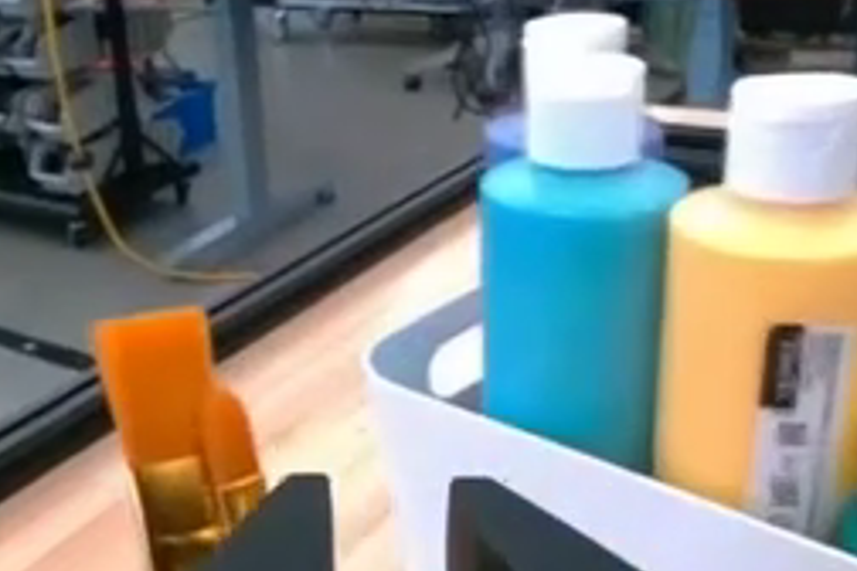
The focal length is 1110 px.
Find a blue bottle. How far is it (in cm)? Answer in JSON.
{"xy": [576, 202], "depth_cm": 25.2}
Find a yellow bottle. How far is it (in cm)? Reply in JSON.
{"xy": [787, 243], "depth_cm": 22.1}
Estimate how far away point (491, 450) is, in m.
0.283
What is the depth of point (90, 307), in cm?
270.5
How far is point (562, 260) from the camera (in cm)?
25.6
